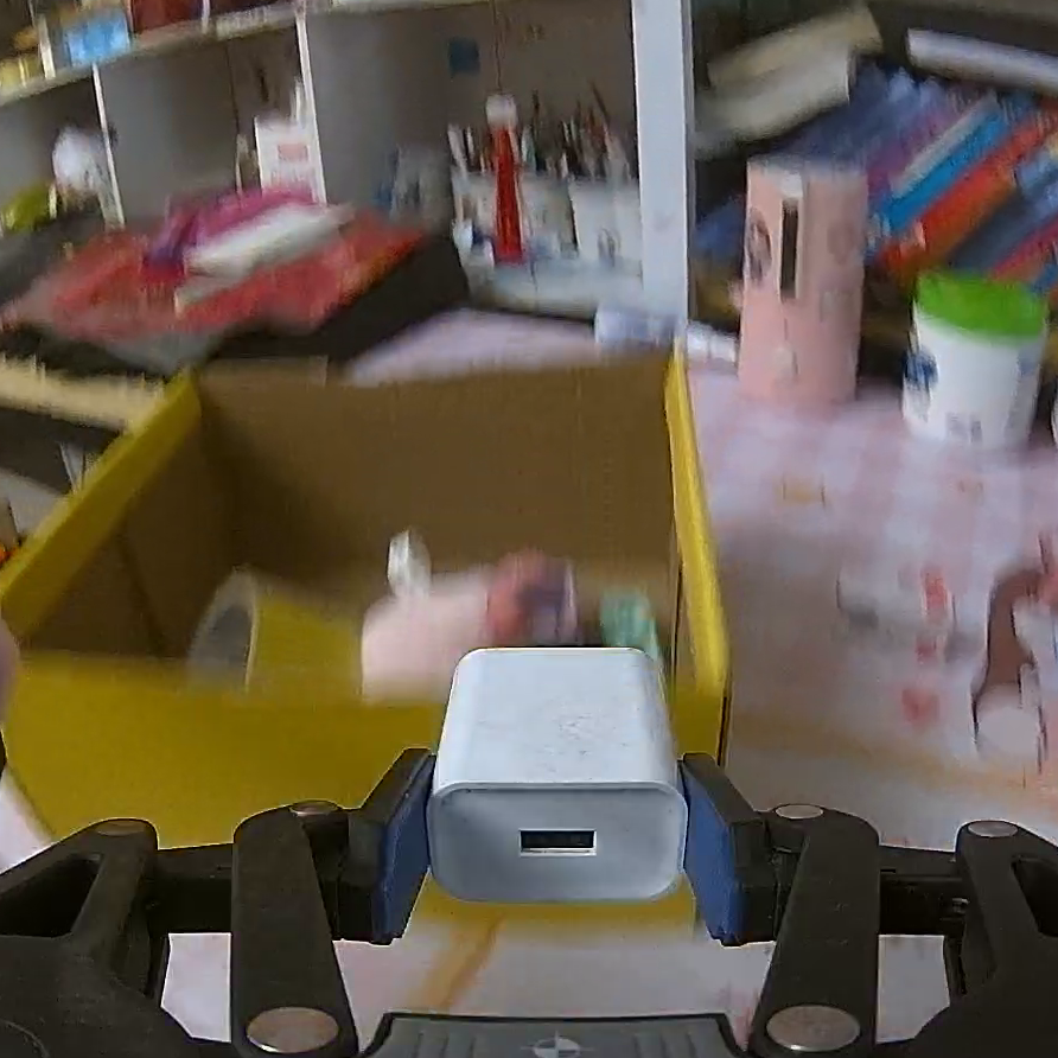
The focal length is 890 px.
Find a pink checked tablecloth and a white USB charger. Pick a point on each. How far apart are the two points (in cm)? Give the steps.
Pink checked tablecloth: at (995, 509), depth ≈ 48.1 cm
White USB charger: at (559, 784), depth ≈ 11.7 cm
Difference in the image plane ≈ 27.0 cm
Depth difference = 48.1 − 11.7 = 36.4 cm
Total distance = √(difference in the image plane² + depth difference²) = √(27.0² + 36.4²) = 45.3 cm
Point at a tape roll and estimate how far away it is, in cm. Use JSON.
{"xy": [229, 622], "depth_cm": 30.6}
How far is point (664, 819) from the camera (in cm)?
11.8
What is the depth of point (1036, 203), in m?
0.564
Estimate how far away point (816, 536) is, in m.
0.465
